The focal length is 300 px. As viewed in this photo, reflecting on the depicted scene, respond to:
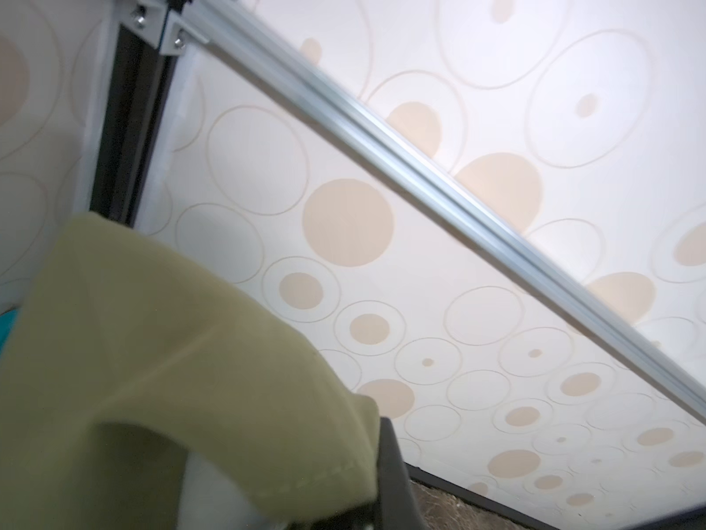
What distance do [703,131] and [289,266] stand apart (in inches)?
17.32

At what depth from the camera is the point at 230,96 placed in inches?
10.74

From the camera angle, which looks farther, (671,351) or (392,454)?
(671,351)

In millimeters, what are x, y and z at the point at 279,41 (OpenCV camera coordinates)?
(-58, -167, 240)

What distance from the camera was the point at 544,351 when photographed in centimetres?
43.2

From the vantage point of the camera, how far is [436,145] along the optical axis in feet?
0.932

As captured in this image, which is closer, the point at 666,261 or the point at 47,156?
the point at 47,156

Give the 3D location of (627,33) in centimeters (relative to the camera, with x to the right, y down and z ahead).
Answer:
(22.4, -17.7, 23.1)

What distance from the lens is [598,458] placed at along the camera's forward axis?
582 mm

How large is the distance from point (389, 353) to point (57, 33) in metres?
0.444

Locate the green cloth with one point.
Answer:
[152,367]

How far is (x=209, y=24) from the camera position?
22.8cm

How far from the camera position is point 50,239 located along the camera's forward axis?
310 mm

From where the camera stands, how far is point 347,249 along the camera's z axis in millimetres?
355

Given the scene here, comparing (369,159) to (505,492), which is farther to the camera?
(505,492)

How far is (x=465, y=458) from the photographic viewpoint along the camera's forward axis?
60.7cm

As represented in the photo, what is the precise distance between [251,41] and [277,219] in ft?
0.505

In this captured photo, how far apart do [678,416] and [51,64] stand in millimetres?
903
